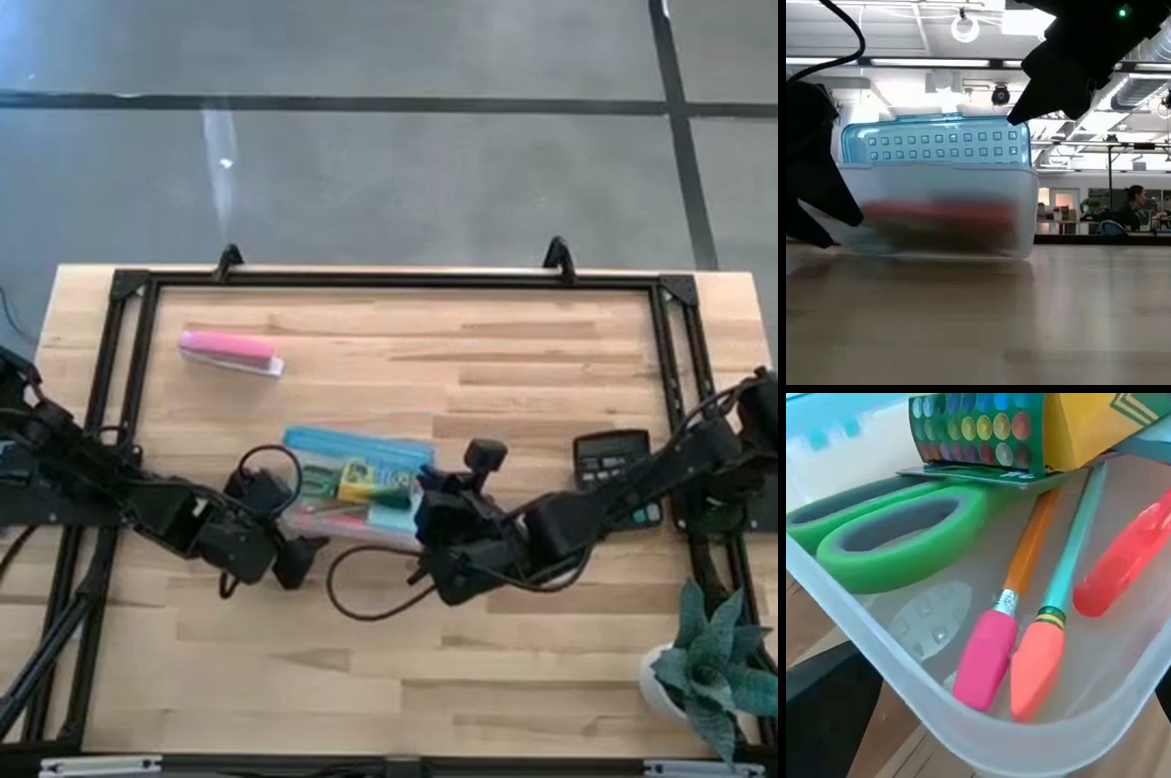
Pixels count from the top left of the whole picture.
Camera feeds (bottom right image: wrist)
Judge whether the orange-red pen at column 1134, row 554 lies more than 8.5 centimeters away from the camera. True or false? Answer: True
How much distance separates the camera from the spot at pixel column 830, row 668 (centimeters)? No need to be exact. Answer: Its depth is about 8 centimeters.
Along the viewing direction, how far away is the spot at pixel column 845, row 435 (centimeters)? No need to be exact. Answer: The camera is 17 centimeters from the spot at pixel column 845, row 435.
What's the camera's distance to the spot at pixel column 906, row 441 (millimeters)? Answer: Roughly 169 millimeters from the viewpoint.
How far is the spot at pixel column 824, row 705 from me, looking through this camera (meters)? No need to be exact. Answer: The depth is 0.07 meters.
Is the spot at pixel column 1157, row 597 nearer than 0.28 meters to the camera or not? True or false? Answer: True
